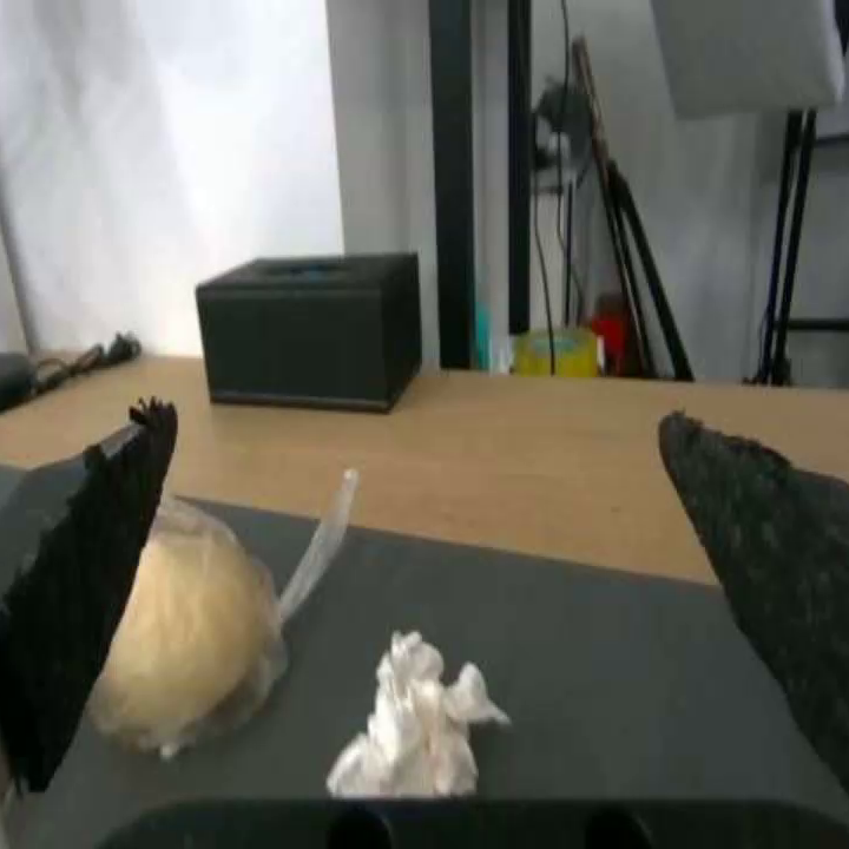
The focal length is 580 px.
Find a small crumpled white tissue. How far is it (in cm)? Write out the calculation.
Location: (416, 724)
Opposite edges: (372, 712), (477, 763)
Size in pixels = √((477 − 372)² + (763 − 712)²) = 117 px
Physical size ≈ 4.2 cm
Distance = focal length × physical size ÷ size in pixels = 580 × 4.2 ÷ 117 = 20.8 cm
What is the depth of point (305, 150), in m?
0.614
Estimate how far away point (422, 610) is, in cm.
32.3
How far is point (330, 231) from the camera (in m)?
0.628
